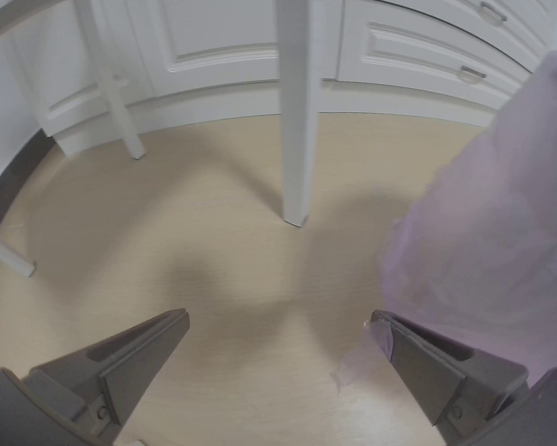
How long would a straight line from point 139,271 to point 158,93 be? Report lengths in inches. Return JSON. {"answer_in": 14.7}
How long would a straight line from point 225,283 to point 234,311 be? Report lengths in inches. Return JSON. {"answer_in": 1.3}
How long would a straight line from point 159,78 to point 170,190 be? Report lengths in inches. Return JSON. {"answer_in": 10.0}
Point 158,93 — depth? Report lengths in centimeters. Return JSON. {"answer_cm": 34.6}
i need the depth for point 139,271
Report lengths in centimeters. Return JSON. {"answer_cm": 22.6}
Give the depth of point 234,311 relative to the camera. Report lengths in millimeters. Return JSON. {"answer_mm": 201}
